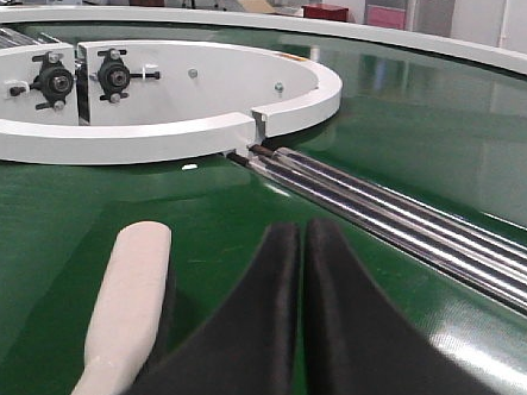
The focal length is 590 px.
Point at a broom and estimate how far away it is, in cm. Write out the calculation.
Pixel: (129, 308)
Opposite edges: (90, 316), (157, 338)
Size in the image = √((157 − 90)² + (338 − 316)²) = 71 px
Actual size ≈ 4.0 cm
Distance from the camera = focal length × actual size / size in the image = 590 × 4.0 / 71 = 33.2 cm
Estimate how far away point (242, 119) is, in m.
0.726
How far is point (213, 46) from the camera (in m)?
1.194
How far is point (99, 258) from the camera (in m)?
0.480
